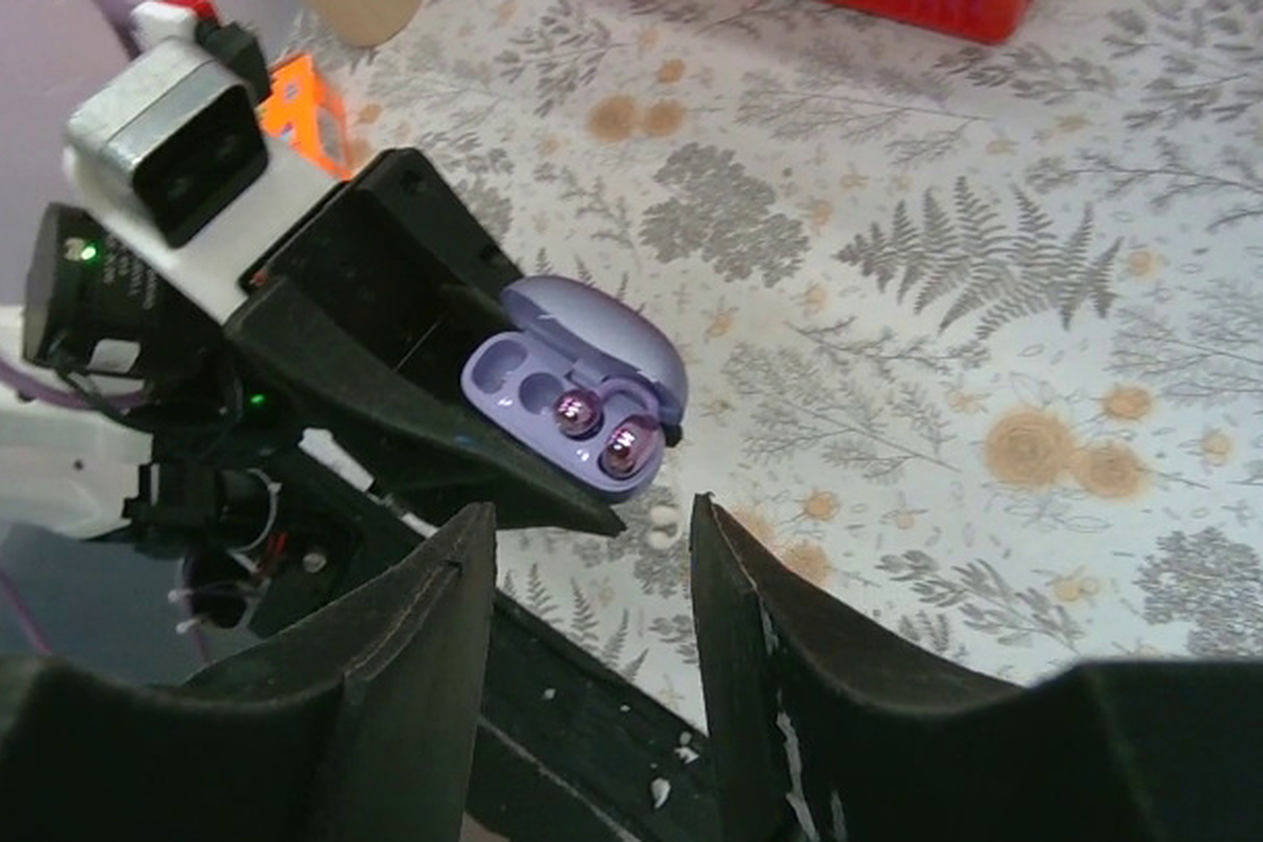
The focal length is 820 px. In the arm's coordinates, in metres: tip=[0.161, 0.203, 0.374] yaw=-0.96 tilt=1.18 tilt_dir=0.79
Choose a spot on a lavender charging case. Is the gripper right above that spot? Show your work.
Lavender charging case: at (579, 339)
Where the gripper would land: (846, 601)
Error right in the picture ≈ -0.026 m
Error up in the picture ≈ 0.057 m
Picture right, in the arm's axes = (cos(yaw), sin(yaw)) = (cos(-0.96), sin(-0.96)) = (0.574, -0.819)
Picture up, in the arm's axes = (-sin(yaw), cos(yaw)) = (0.819, 0.574)
Move = error right × picture right + error up × picture up = -0.026 × (0.574, -0.819) + 0.057 × (0.819, 0.574) = (0.032, 0.054) m
Goal = tip + move = (0.161, 0.203) + (0.032, 0.054) = (0.193, 0.257) m
Distance to move = √(0.032² + 0.054²) = 0.063 m
Lined up (within 0.02 m)? 0.063 ≥ 0.02, so no
